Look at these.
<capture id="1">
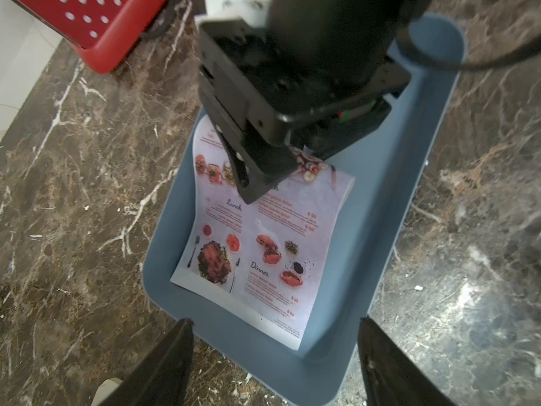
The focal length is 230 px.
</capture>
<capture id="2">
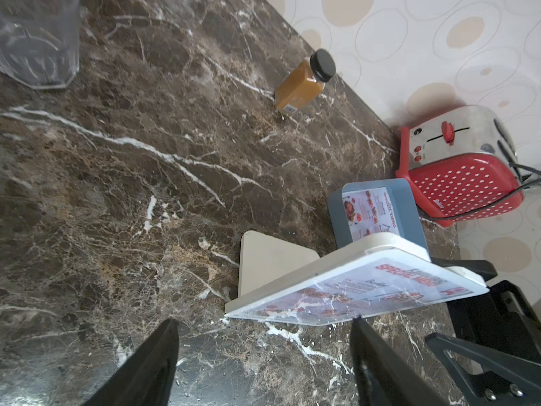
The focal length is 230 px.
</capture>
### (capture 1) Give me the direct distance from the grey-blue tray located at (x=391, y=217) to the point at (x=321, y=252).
about 5.6 centimetres

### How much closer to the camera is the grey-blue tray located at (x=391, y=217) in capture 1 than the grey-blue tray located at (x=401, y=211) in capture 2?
40.3 centimetres

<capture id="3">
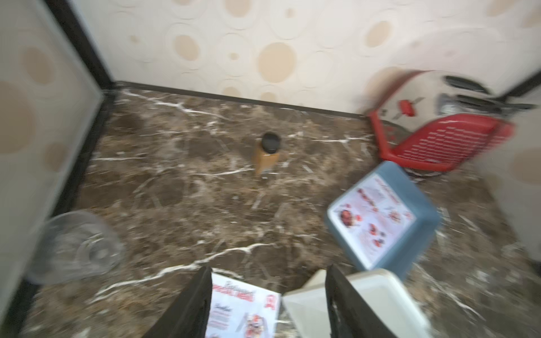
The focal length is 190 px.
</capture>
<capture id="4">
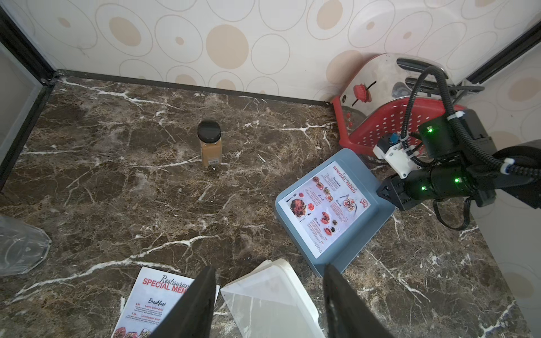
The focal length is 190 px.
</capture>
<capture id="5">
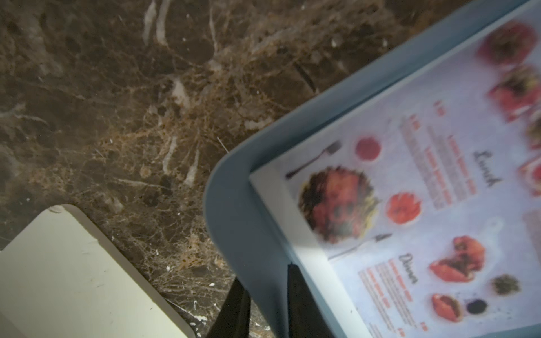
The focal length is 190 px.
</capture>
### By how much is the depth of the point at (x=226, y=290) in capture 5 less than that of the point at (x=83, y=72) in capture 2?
11.2 centimetres

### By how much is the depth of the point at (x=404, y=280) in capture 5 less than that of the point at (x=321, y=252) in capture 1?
7.0 centimetres

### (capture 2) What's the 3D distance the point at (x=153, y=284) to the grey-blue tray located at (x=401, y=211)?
about 55.7 centimetres

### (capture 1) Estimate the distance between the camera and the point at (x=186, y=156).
about 20.8 centimetres

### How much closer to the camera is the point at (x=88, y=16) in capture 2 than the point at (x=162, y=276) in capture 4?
7.1 centimetres

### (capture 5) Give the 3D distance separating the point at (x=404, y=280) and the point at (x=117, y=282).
about 19.0 centimetres

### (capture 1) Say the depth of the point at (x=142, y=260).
about 26.3 centimetres

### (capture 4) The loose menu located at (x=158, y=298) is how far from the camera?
about 31.9 centimetres

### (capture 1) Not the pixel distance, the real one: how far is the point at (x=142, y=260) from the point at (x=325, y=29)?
about 27.4 centimetres

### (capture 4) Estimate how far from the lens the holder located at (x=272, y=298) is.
about 21.1 centimetres

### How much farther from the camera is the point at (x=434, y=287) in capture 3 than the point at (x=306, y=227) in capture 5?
31.9 centimetres

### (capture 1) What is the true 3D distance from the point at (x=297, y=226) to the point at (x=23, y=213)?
about 42.3 centimetres

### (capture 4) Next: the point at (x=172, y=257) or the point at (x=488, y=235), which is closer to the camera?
the point at (x=172, y=257)

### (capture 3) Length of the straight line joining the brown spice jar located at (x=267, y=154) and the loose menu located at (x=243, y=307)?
about 25.9 centimetres

